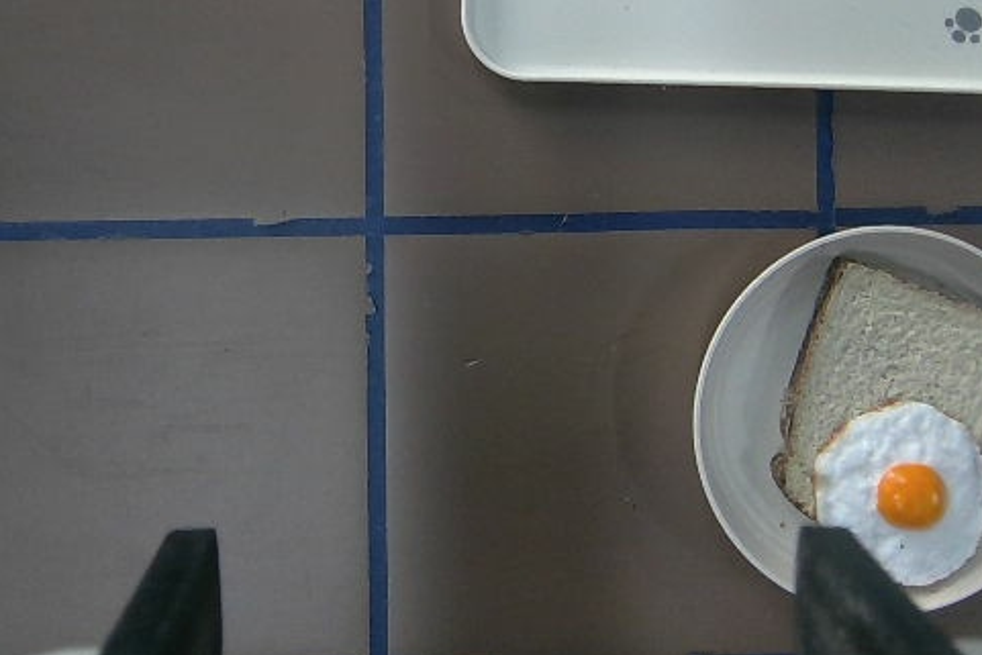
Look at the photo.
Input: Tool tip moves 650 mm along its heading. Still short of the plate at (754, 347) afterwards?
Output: No.
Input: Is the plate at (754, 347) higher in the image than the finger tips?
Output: Yes.
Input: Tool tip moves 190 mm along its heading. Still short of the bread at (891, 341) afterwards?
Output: Yes.
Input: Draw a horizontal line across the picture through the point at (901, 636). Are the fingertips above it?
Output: Yes.
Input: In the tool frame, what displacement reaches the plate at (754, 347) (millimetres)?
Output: 160 right, 49 down, 332 forward
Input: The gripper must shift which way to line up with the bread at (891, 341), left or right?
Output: right
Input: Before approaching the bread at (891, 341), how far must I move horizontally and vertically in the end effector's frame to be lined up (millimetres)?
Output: 225 right, 42 down
